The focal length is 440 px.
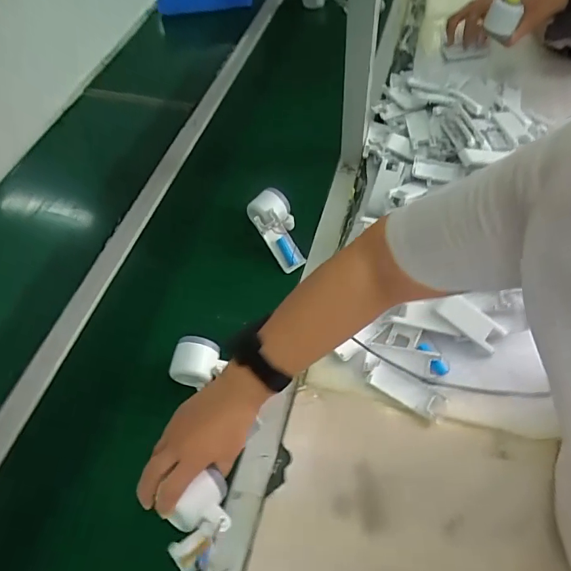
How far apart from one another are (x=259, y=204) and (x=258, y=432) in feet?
1.171

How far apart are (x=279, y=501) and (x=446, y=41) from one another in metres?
1.003

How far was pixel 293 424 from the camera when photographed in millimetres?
577

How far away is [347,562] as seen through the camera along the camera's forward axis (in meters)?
0.495

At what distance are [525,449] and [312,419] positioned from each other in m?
0.265

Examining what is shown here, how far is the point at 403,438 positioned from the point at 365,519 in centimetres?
10.7

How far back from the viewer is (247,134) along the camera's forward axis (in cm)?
132.0

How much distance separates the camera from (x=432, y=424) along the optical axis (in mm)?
563

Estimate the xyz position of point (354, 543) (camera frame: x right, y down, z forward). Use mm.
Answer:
(79, 295, 501)

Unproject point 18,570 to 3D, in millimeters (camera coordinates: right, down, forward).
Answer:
(-325, 348, 536)

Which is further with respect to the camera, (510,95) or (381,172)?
(510,95)

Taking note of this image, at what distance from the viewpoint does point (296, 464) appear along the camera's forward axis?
55.2cm

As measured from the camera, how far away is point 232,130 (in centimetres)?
130.0

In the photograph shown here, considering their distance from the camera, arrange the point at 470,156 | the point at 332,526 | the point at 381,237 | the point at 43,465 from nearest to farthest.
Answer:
the point at 381,237 → the point at 332,526 → the point at 43,465 → the point at 470,156

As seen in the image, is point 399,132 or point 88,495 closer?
point 88,495

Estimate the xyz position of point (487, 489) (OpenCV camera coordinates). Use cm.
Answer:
(23.9, 24.1, 51.8)

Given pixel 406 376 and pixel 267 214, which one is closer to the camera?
pixel 406 376

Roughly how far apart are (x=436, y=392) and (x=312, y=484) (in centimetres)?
19.9

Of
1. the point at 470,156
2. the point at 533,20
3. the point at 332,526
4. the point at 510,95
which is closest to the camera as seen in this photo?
the point at 332,526

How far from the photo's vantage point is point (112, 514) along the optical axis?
0.588m

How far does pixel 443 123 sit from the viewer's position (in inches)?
30.98

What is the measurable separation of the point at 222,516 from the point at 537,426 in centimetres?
39.6

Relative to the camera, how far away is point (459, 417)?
0.569 m
